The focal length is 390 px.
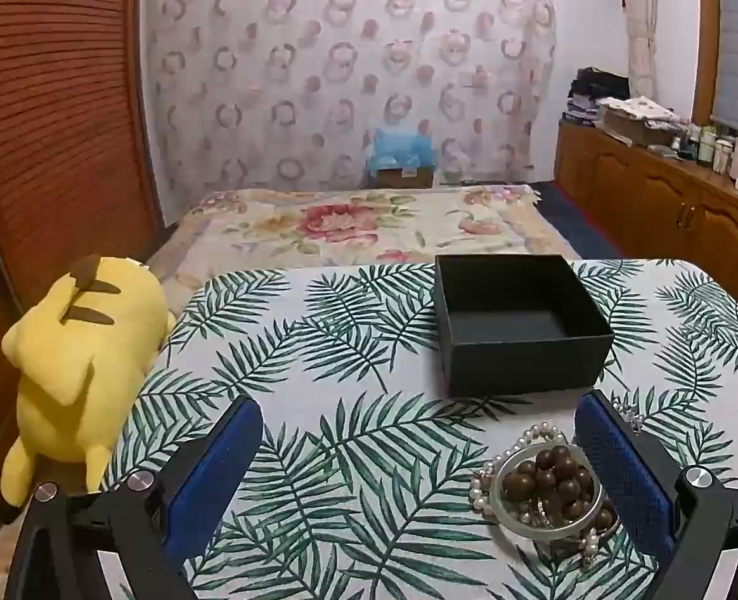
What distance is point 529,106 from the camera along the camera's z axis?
6.326ft

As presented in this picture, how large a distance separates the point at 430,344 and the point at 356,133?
1.942 meters

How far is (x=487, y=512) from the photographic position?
8.14 inches

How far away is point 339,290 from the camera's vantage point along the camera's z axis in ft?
1.383

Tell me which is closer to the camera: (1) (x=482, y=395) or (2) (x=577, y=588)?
(2) (x=577, y=588)

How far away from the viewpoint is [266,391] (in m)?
0.307

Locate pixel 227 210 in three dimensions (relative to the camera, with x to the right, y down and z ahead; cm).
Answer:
(-51.3, -31.2, 131.5)

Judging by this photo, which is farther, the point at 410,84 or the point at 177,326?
the point at 410,84

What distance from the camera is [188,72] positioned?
171.7 cm

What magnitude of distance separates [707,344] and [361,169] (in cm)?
203.9

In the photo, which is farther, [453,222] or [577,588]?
[453,222]

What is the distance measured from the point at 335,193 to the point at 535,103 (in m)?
1.381

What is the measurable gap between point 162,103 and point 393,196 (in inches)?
59.76

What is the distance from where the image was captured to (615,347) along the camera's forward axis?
12.37 inches

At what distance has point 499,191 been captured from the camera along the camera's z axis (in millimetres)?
1454

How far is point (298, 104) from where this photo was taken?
1.903 meters

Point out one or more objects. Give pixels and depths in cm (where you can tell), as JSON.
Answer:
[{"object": "pale jade bangle", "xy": [547, 528]}, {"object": "yellow plush toy", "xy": [78, 363]}, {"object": "floral cover", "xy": [356, 223], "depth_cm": 126.3}, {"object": "open black box", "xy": [516, 321], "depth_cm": 35.7}]

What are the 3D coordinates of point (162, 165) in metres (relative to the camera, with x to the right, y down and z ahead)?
(-1.250, -0.769, 1.991)
